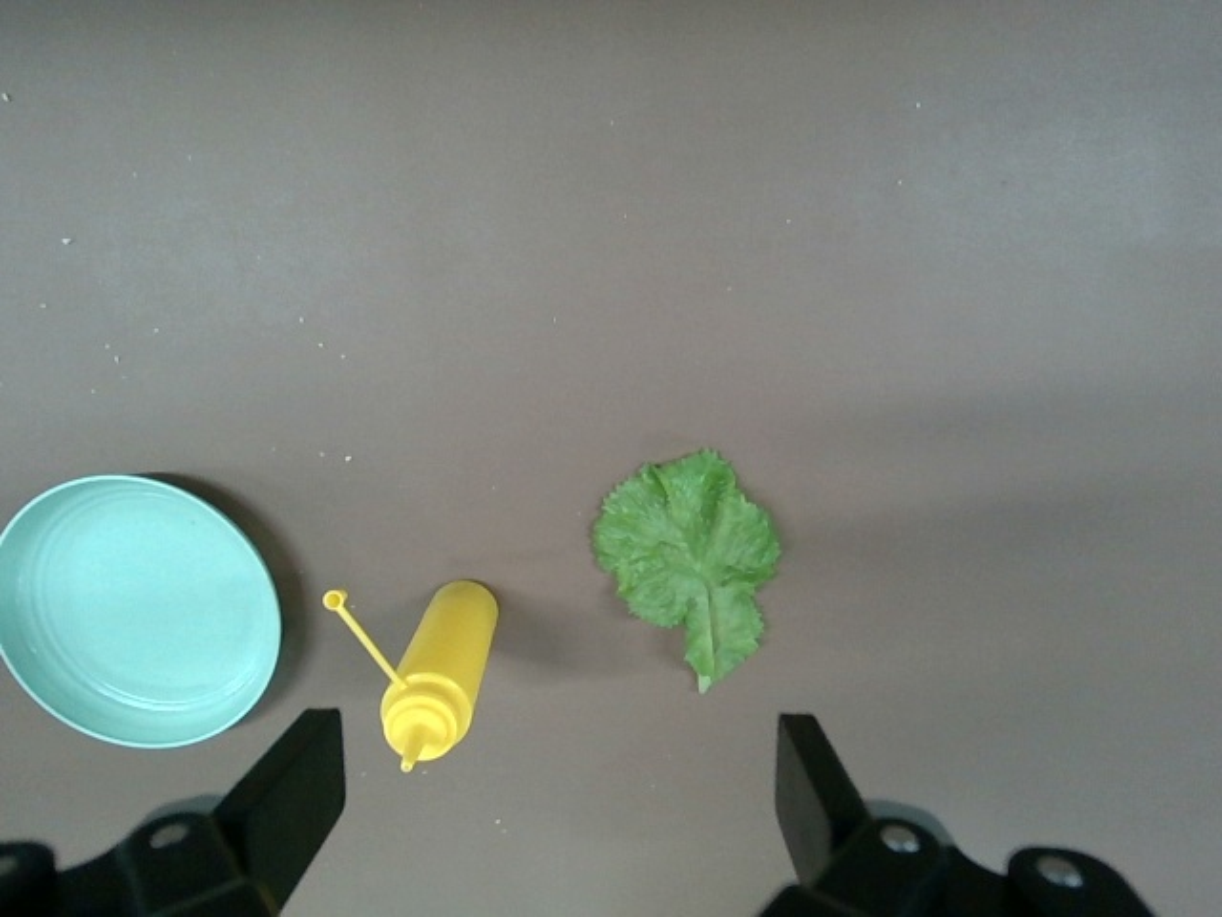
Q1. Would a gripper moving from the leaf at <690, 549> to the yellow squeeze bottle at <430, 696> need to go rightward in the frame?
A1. no

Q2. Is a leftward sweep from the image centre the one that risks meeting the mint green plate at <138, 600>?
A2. yes

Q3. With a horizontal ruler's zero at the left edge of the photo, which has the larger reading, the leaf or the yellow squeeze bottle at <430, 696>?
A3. the leaf

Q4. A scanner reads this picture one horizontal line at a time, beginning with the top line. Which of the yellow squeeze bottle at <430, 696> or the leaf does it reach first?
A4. the leaf

